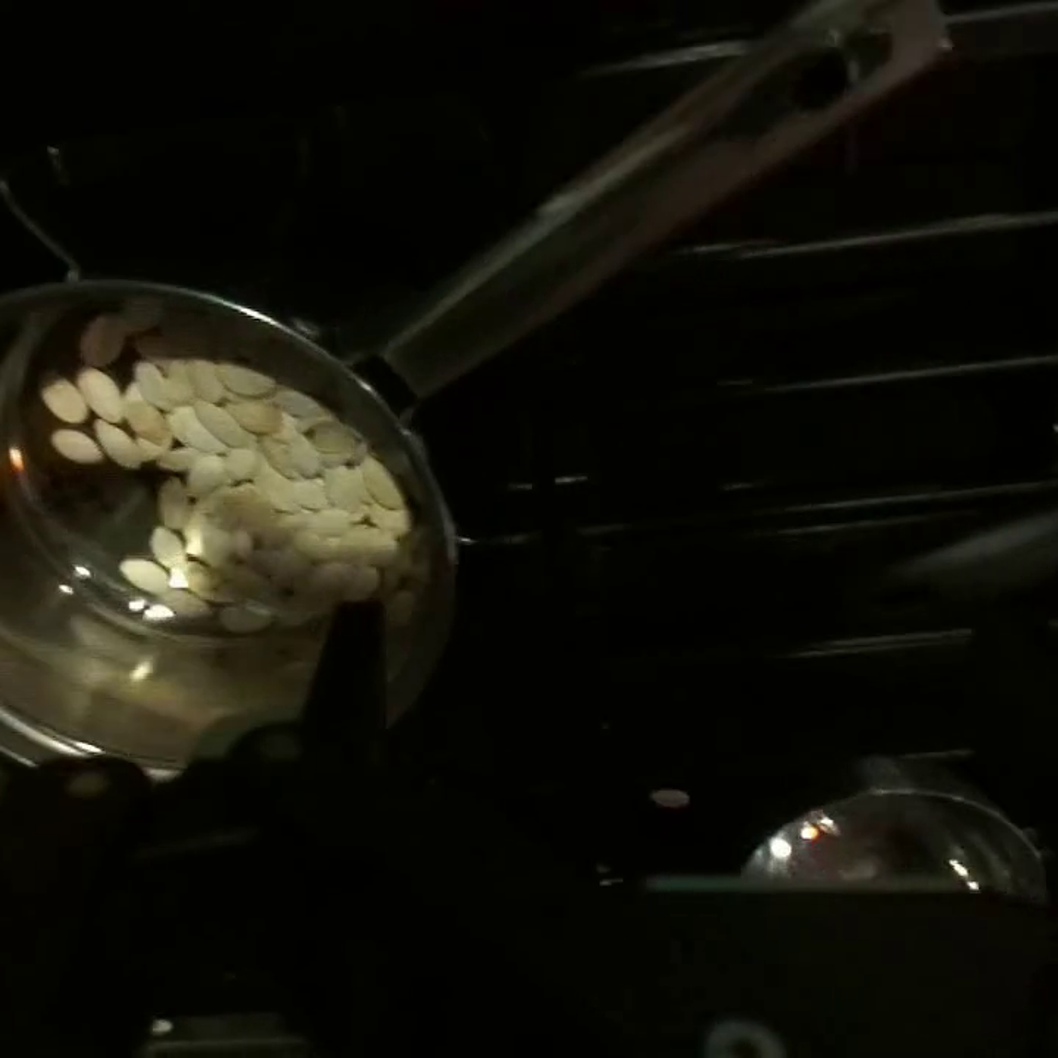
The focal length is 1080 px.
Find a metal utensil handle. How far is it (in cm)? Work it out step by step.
Position in the image: (853, 46)
Edge pixels: (628, 137), (686, 222)
Size in pixels = sqrt((686 - 628)^2 + (222 - 137)^2) = 103 px
Physical size ≈ 2.6 cm
Depth = focal length * physical size / size in pixels = 1080 * 2.6 / 103 = 27.3 cm
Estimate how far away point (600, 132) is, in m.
0.378
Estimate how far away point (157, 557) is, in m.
0.422
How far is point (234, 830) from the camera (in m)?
0.111
